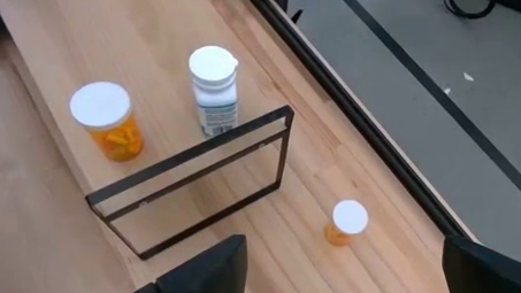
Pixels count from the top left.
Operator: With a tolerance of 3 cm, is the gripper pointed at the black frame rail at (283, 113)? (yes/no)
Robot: No
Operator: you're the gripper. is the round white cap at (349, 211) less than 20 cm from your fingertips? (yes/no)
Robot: No
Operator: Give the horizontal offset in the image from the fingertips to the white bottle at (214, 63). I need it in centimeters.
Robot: Just about 9.7 cm left.
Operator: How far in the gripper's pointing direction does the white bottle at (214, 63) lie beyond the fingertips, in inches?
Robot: About 9.4 in, forward only.
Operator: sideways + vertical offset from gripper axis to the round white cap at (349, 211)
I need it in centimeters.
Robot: Move the gripper 3.2 cm right and 13.9 cm down.
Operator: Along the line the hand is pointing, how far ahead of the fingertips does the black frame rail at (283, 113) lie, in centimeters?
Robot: 27.7 cm or so.
